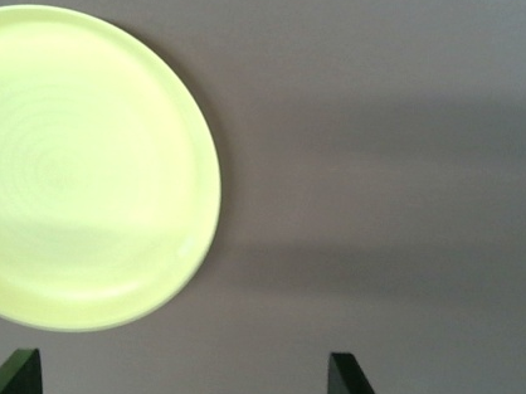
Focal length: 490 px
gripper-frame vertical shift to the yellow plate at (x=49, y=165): 5.9cm up
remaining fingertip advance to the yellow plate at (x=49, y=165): 12.0cm
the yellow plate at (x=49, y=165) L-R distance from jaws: 8.6cm to the left
